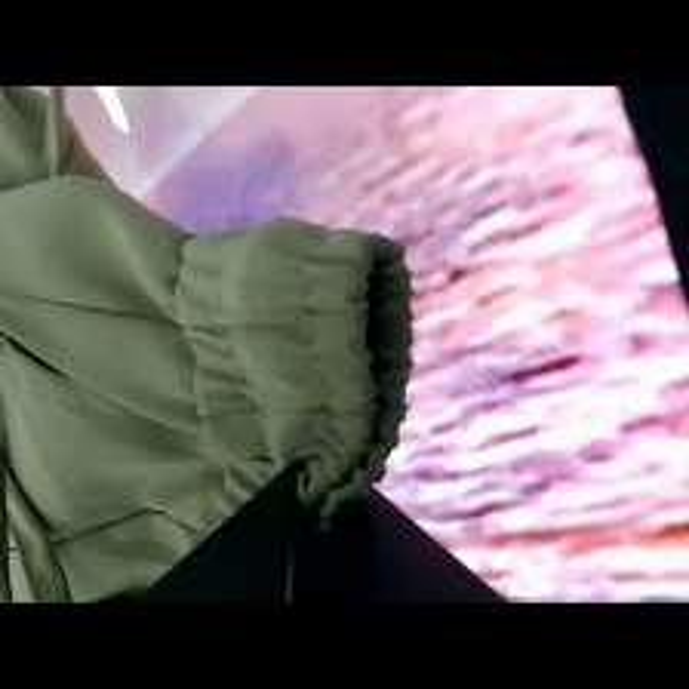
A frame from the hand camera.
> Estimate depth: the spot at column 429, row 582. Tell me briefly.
It's about 10.7 cm away.
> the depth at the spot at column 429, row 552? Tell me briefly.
Roughly 11.9 cm.
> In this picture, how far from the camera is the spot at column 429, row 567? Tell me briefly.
11.3 cm or so.
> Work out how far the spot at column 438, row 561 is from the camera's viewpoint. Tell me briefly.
Around 11.6 cm.
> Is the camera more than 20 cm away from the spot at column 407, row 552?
no
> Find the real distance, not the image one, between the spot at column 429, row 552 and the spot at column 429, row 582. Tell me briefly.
1.2 cm
